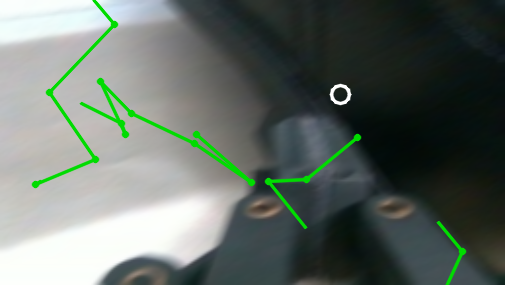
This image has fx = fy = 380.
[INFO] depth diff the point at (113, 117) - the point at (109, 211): 3.3 cm.
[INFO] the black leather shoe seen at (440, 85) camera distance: 9.9 cm.
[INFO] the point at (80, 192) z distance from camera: 16.2 cm.
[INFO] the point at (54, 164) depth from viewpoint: 17.0 cm.
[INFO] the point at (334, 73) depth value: 10.4 cm.
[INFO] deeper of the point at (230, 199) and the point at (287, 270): The point at (230, 199).
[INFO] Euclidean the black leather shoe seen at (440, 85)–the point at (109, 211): 13.1 cm.
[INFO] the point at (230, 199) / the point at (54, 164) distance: 8.0 cm.
